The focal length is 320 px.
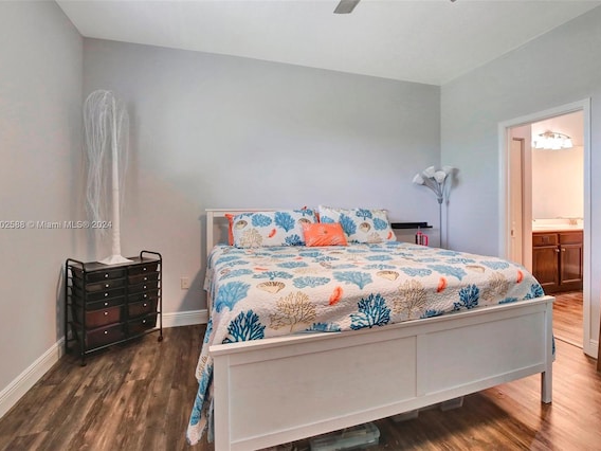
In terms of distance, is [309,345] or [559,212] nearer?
[309,345]

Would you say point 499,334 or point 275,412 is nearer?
point 275,412

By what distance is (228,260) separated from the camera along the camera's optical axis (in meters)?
2.10

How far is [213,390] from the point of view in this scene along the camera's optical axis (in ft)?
4.16

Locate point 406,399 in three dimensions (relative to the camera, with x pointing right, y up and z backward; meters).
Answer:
(0.50, -0.82, -1.49)

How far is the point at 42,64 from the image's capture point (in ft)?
7.47

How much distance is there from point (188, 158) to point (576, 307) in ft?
14.6

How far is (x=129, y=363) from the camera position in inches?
93.5

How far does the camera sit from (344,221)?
125 inches

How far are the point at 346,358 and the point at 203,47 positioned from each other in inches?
122

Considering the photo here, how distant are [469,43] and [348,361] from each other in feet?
10.2

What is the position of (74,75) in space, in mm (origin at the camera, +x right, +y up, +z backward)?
(-1887, 1256, -2781)

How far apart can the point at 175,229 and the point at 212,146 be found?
0.89 metres

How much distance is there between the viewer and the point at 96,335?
8.09 feet

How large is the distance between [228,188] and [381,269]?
209cm

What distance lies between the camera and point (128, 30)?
2.84m

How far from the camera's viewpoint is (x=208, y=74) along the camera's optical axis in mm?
3238

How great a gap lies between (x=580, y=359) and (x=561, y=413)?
0.95 metres

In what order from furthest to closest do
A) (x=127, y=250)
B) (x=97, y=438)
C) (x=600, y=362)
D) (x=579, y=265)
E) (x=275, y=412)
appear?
(x=579, y=265)
(x=127, y=250)
(x=600, y=362)
(x=97, y=438)
(x=275, y=412)

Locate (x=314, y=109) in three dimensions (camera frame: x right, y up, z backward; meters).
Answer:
(0.16, 1.28, -3.55)

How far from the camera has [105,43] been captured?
118 inches

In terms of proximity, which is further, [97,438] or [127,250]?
[127,250]

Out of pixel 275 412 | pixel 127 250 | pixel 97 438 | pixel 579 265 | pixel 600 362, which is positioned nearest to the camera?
pixel 275 412
